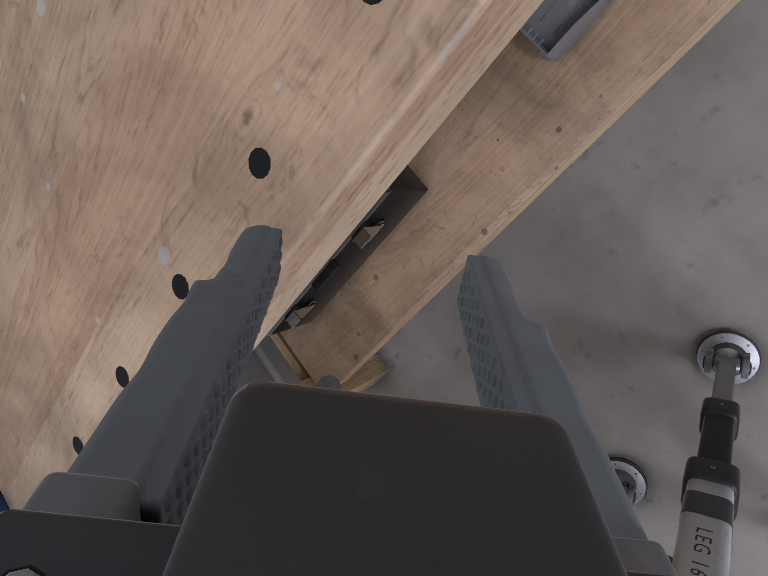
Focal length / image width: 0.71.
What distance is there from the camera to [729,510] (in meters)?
0.569

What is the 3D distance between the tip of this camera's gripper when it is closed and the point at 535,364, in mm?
67

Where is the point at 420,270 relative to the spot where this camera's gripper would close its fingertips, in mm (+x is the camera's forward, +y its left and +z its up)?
(853, -71, 26)

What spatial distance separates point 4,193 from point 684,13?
2.729ft

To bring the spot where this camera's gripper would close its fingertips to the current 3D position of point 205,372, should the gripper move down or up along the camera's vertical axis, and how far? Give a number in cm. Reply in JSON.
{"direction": "down", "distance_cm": 2.2}

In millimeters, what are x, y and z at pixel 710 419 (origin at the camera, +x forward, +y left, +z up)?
(745, -439, -177)

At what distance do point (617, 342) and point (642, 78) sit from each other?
51.8cm

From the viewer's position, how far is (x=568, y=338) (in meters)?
1.141

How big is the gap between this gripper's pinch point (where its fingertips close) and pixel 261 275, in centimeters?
4.2

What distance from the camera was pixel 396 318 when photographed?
1.068 m

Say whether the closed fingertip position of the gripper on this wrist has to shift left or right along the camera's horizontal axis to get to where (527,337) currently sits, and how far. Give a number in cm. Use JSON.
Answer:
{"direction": "right", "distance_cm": 3.6}

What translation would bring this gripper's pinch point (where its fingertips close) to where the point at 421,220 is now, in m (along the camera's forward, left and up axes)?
(0.835, -0.071, 0.116)

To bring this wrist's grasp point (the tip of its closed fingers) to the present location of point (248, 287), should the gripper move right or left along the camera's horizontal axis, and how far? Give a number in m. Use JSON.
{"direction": "left", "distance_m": 0.028}

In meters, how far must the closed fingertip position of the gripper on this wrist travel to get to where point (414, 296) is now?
0.872

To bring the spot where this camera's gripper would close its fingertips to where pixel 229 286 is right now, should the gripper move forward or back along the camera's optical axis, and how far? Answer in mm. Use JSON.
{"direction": "back", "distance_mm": 42}

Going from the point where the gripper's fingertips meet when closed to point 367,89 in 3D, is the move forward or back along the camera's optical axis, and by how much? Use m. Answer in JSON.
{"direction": "forward", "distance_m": 0.118}

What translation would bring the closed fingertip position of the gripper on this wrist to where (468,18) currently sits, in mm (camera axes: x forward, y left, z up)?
(84, -42, 116)

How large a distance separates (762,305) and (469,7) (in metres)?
0.939

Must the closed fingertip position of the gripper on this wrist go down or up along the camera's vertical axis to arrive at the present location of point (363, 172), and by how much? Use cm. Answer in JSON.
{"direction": "up", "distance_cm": 5.7}

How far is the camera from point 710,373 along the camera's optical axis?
3.244 ft
